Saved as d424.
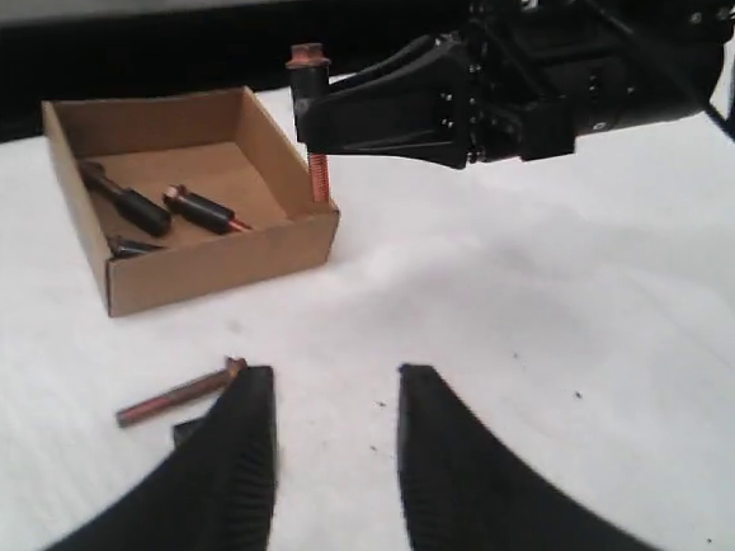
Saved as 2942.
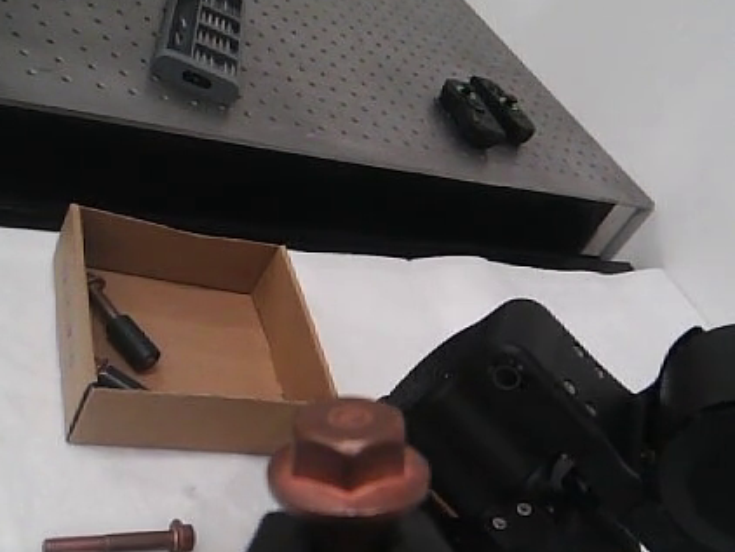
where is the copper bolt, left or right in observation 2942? left
